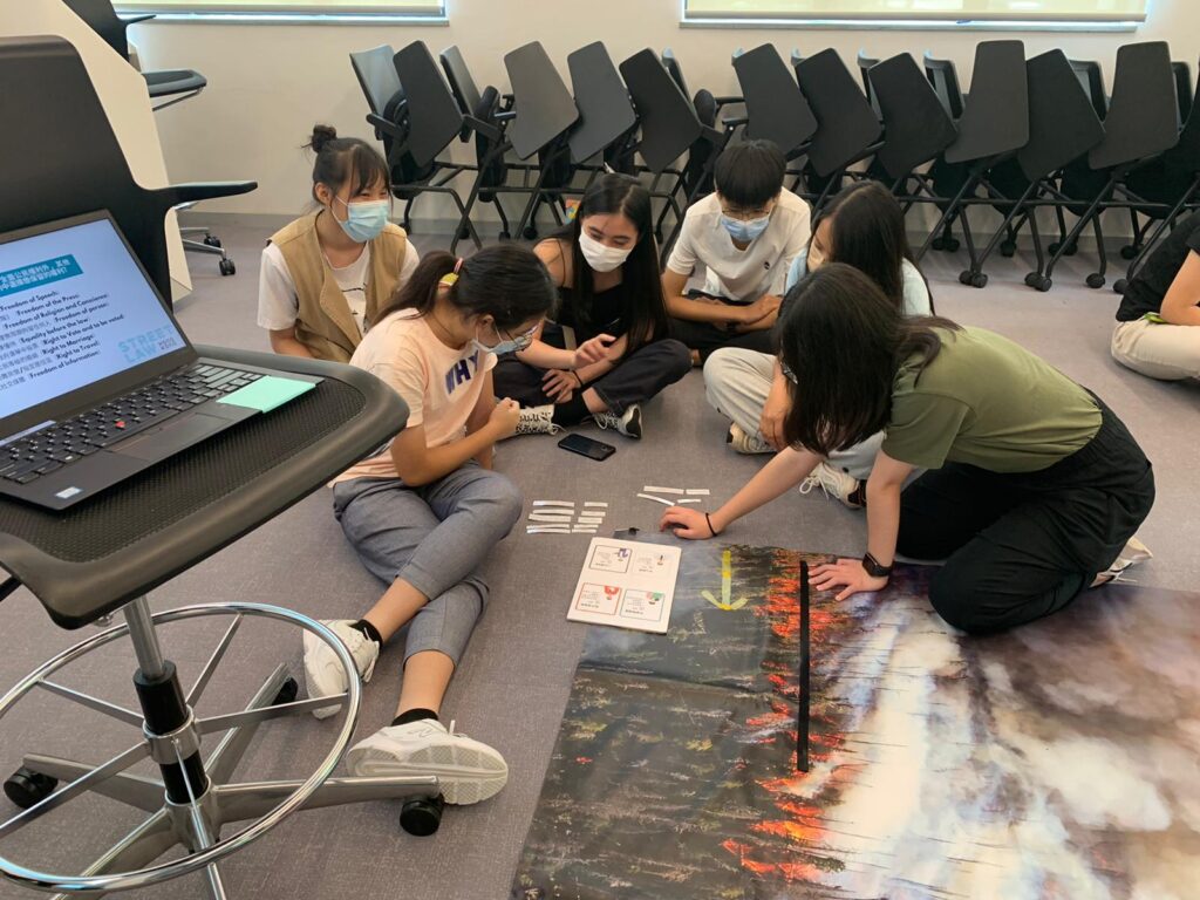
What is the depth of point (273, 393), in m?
0.894
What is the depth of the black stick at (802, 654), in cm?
141.7
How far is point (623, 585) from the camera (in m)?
1.704
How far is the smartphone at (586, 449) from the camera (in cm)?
225.0
